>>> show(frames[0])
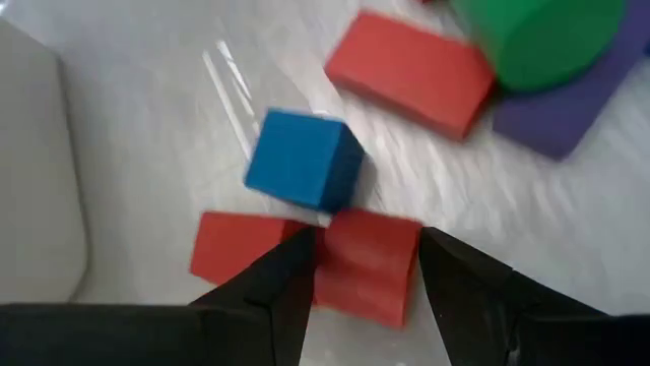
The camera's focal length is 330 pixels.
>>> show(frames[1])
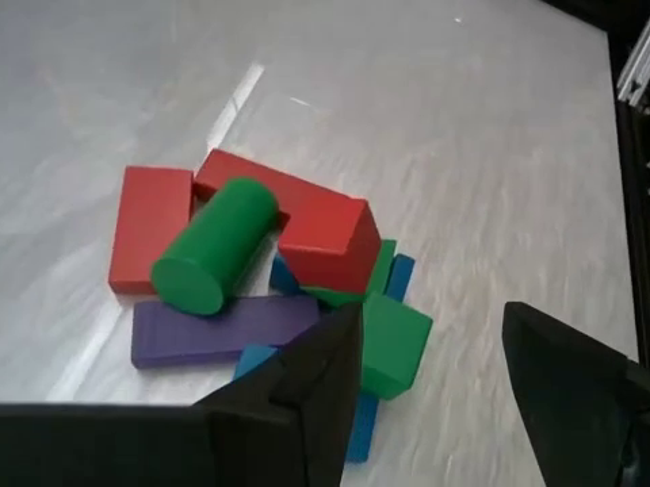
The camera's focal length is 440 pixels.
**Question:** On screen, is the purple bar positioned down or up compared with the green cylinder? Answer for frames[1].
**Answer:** Down.

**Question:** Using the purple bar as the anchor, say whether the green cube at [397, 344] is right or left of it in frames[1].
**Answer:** Right.

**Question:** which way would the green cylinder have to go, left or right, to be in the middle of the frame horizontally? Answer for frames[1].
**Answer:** Right.

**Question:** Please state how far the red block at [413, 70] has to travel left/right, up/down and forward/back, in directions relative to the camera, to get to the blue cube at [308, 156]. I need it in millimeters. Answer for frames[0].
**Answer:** Left 38 millimeters, then down 32 millimeters, then back 9 millimeters.

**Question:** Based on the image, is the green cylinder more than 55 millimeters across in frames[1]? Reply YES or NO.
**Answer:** NO.

